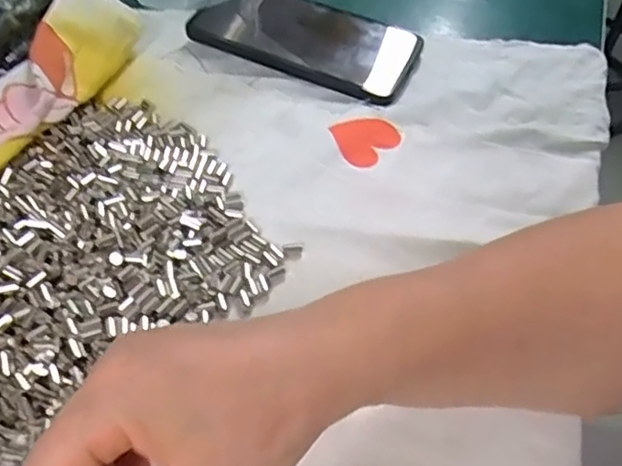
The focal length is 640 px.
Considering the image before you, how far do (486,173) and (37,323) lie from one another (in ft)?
0.88

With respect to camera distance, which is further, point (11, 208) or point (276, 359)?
point (11, 208)

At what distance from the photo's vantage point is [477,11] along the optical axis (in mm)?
517

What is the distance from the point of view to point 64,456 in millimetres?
194

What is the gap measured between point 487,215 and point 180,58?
24.4cm

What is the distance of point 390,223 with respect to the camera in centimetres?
36.5

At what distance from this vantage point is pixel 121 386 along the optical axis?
7.80 inches

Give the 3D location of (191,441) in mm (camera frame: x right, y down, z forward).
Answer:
(-38, 66, 201)

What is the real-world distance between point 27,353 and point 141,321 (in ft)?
0.17

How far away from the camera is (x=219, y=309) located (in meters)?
0.33

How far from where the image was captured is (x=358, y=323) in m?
0.23

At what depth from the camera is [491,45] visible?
1.576 feet

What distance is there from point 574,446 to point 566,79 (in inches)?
10.97

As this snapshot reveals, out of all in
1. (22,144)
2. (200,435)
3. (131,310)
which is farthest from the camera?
(22,144)

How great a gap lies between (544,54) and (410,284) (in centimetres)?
30.9

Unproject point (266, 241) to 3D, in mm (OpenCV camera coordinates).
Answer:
(-25, 5, 356)

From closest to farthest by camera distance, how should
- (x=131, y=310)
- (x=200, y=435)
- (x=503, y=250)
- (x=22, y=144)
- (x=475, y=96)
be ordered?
1. (x=200, y=435)
2. (x=503, y=250)
3. (x=131, y=310)
4. (x=22, y=144)
5. (x=475, y=96)

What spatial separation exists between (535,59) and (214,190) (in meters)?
0.26

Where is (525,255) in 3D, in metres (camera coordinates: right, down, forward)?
(0.089, 0.009, 0.265)

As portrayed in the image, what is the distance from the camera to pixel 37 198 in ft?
1.13

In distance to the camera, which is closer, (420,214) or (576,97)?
(420,214)

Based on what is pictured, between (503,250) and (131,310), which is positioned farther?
(131,310)

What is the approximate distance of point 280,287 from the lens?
1.109 ft
